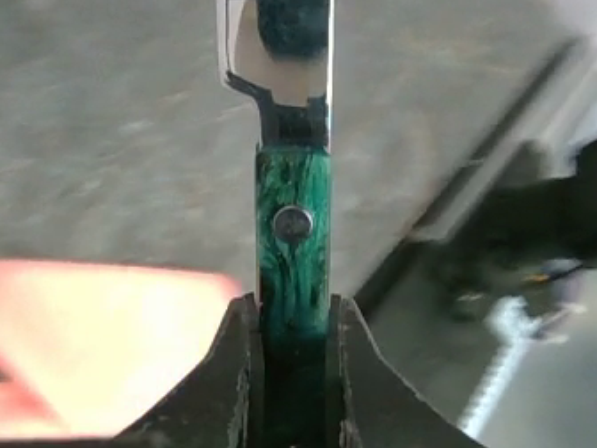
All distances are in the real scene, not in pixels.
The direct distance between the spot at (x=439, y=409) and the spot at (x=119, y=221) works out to 264 mm.
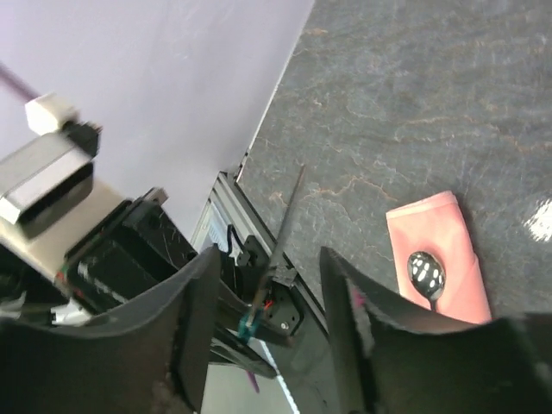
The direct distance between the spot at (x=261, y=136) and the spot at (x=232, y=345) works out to 512 mm.
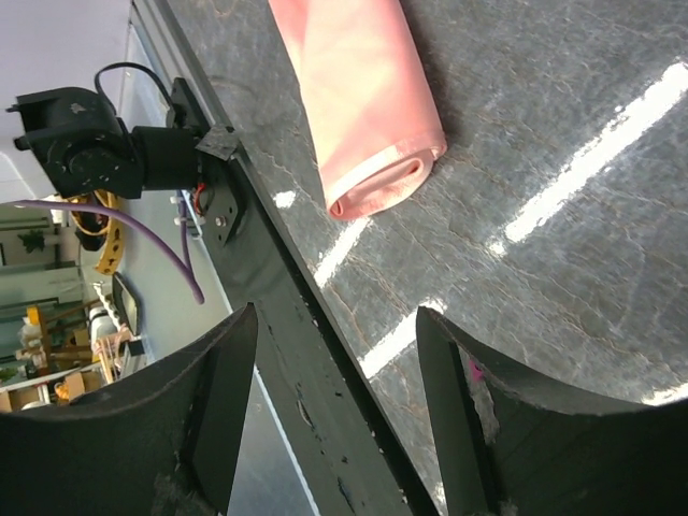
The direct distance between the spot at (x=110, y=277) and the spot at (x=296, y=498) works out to 676 mm.
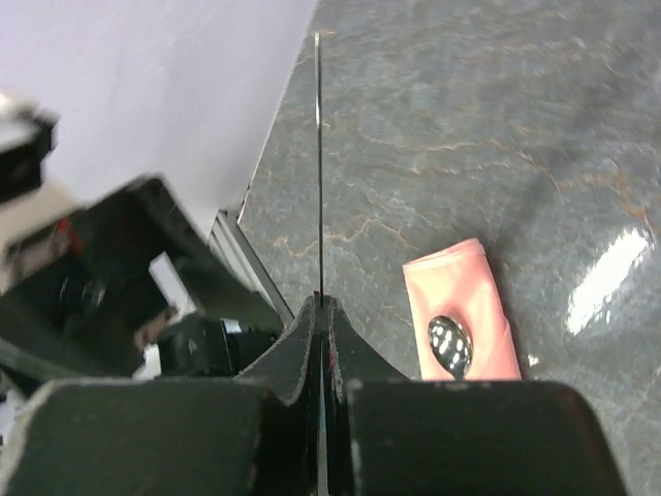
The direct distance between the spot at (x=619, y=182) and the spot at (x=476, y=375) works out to 165 mm.
